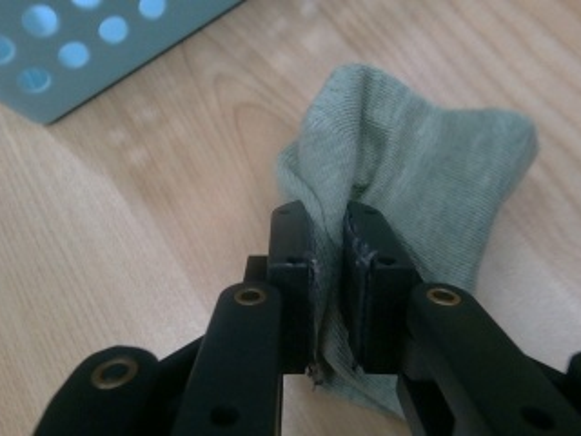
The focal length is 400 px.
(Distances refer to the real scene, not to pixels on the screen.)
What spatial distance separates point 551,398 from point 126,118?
0.145 m

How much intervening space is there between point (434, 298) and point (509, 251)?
6.4cm

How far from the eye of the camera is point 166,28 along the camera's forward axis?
0.453 feet

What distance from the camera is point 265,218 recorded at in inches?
5.14

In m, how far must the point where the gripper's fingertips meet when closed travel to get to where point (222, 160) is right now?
0.047

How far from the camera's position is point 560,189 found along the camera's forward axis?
4.92 inches

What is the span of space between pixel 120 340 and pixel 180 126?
0.076m

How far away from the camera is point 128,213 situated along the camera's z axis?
0.135 metres

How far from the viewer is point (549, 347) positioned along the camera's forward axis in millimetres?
114

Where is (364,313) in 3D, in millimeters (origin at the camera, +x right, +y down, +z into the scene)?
(15, 19, 79)

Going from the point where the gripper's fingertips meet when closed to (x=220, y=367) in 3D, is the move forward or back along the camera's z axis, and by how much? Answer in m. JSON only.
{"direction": "back", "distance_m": 0.057}

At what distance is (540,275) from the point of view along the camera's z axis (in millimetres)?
119

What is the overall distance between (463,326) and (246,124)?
10.1 cm

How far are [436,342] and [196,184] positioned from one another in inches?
3.83

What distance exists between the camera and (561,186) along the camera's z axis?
4.93 inches

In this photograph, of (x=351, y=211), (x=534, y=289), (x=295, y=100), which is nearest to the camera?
(x=351, y=211)

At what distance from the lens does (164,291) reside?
0.128m

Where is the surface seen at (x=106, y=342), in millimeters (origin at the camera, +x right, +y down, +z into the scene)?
(-59, 40, 125)

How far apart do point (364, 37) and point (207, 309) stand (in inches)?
4.36

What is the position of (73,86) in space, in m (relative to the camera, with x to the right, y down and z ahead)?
(-0.076, -0.046, 0.137)

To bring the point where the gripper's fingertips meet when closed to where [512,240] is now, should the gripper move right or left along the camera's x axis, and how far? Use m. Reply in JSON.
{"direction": "right", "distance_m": 0.062}

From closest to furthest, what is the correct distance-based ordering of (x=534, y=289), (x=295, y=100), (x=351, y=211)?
(x=351, y=211) < (x=534, y=289) < (x=295, y=100)

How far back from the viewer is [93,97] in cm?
14.7

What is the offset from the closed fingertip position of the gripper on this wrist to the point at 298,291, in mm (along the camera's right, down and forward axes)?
(-5, 8, -34)

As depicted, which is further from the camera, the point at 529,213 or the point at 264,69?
the point at 264,69

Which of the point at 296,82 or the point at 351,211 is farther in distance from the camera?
the point at 296,82

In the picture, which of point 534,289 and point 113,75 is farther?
point 113,75
